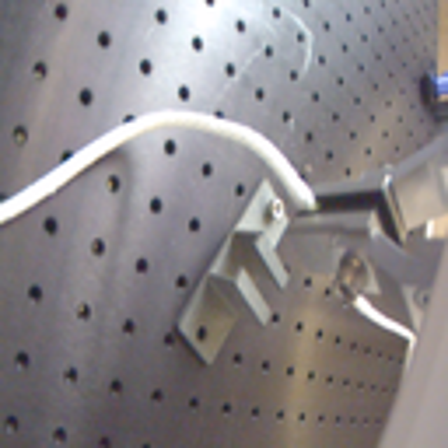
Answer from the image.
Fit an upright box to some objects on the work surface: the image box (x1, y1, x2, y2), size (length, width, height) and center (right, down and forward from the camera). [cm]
- metal bracket: [178, 182, 290, 364]; [8.7, 3.1, 3.0]; [1.4, 2.1, 20.6] cm

